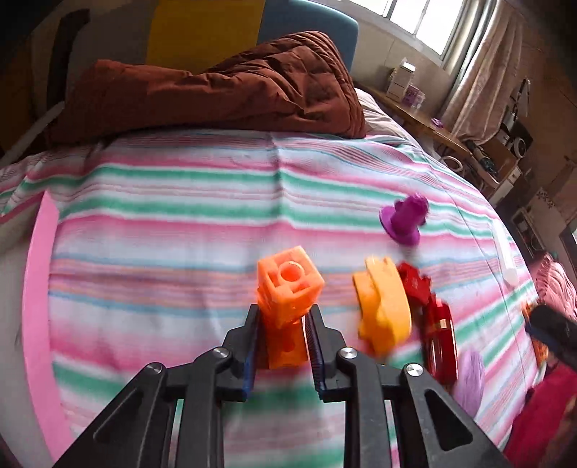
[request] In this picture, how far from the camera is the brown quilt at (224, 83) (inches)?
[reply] 7.7in
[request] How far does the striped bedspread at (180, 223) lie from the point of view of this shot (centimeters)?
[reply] 14.9cm
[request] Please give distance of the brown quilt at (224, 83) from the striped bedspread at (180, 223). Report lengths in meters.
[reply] 0.180m
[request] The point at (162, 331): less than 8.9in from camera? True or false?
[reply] true
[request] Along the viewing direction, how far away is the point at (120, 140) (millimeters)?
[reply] 186mm
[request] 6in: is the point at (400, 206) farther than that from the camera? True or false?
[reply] true
